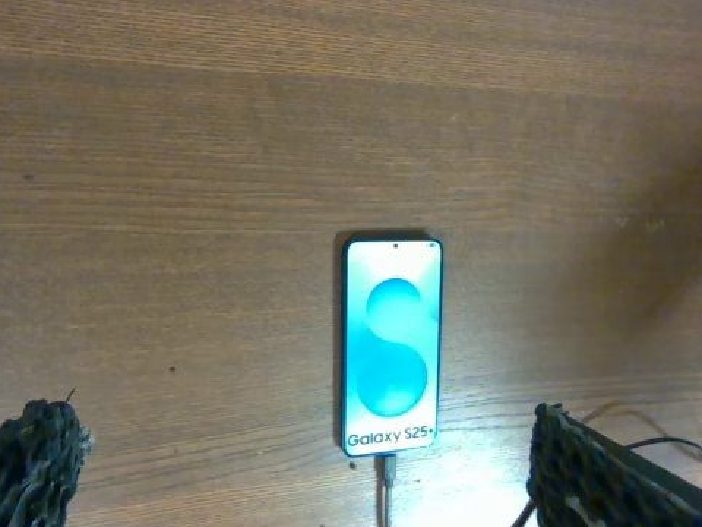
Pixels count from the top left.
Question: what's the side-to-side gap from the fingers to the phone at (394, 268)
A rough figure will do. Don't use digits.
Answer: Right by six centimetres

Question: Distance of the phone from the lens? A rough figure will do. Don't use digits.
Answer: Thirty-four centimetres

